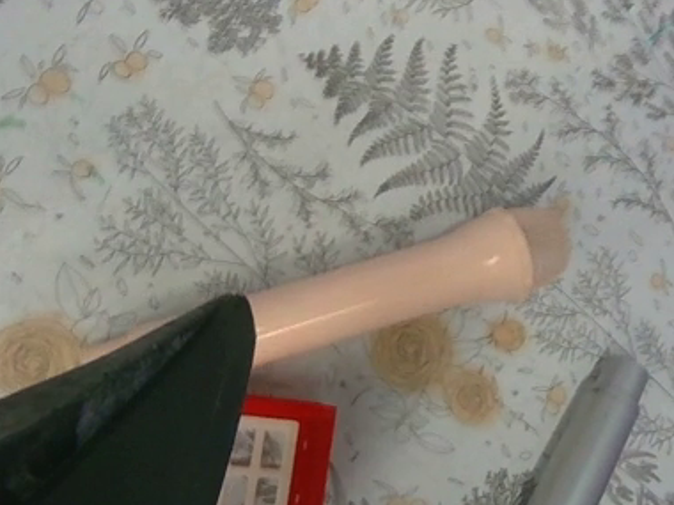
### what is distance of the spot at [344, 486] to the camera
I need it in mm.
It's about 384 mm away.

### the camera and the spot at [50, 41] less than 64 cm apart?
yes

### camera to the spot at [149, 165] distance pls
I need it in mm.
Roughly 382 mm.

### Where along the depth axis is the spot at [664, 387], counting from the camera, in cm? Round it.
That's 43 cm.

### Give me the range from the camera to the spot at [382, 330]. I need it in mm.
Roughly 399 mm from the viewpoint.

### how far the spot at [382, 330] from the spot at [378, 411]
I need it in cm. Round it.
Around 4 cm, point to point.

